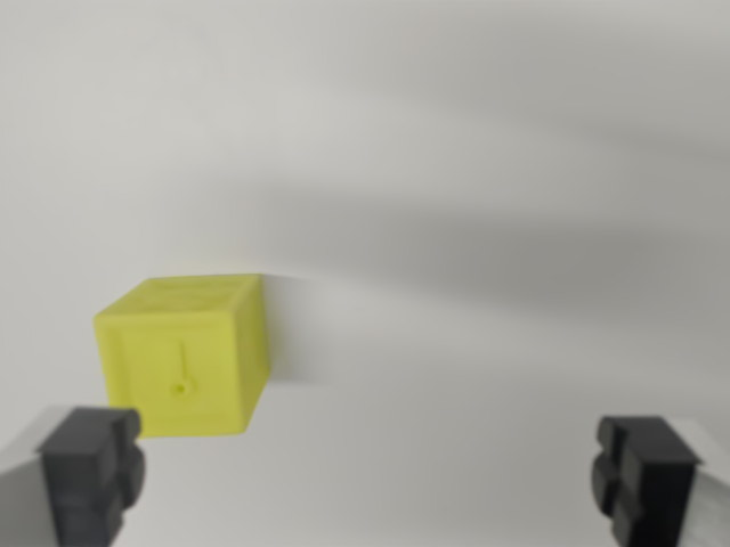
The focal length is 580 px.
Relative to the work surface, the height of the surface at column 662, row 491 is 7 inches.
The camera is 10 inches above the work surface.
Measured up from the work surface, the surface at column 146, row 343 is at 2 inches.
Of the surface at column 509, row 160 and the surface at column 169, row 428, the surface at column 509, row 160 is lower.
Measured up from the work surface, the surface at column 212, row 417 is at 2 inches.
